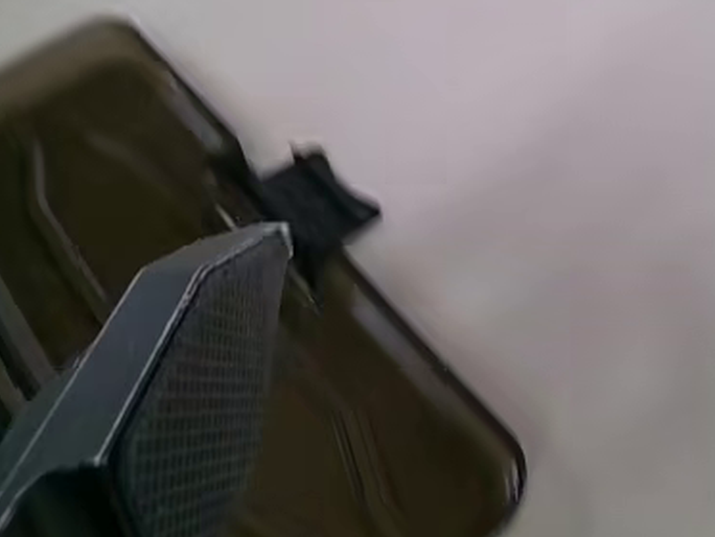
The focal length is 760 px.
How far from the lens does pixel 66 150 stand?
0.807 feet

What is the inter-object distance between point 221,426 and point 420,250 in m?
0.133

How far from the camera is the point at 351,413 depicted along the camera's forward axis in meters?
0.185

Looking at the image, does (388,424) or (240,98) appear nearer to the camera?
(388,424)

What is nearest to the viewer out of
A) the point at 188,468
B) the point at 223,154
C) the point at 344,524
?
the point at 188,468

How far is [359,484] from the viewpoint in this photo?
0.176 metres

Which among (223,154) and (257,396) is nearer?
(257,396)

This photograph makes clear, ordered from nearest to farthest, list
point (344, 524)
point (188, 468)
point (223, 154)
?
point (188, 468), point (344, 524), point (223, 154)

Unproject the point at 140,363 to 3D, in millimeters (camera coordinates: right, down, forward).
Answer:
(-18, 8, 67)

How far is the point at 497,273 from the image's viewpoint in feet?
0.651

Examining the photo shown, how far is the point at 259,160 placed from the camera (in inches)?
9.27

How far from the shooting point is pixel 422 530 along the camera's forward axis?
0.169 m

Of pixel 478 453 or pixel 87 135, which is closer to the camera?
pixel 478 453

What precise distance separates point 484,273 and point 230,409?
127 millimetres

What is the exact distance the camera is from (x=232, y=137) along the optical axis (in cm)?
23.8

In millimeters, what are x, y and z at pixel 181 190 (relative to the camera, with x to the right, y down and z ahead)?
(-52, -23, 231)

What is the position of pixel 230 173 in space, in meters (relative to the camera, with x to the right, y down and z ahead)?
(-0.037, -0.029, 0.230)

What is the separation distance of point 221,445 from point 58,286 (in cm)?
15.7

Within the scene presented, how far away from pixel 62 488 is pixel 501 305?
0.146 meters

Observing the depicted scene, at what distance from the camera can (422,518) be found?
0.558ft

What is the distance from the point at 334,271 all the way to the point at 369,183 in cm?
3.3

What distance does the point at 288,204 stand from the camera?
0.721 ft
